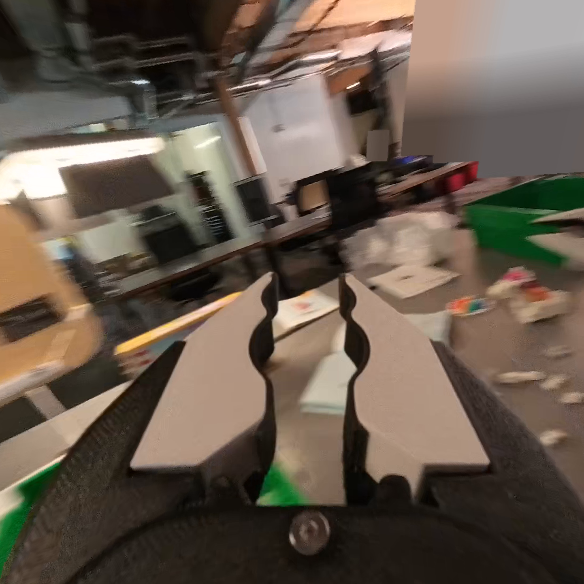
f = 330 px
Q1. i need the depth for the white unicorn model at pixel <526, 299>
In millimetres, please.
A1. Somewhere near 431 mm.

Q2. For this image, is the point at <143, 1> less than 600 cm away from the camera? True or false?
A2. True.

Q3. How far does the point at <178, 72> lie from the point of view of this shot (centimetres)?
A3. Its depth is about 492.9 cm.

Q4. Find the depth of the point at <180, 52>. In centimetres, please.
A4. Somewhere near 452.7 cm.

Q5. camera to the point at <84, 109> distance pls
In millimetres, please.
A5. The camera is 4353 mm from the point at <84, 109>.

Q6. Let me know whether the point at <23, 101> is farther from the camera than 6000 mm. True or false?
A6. False.

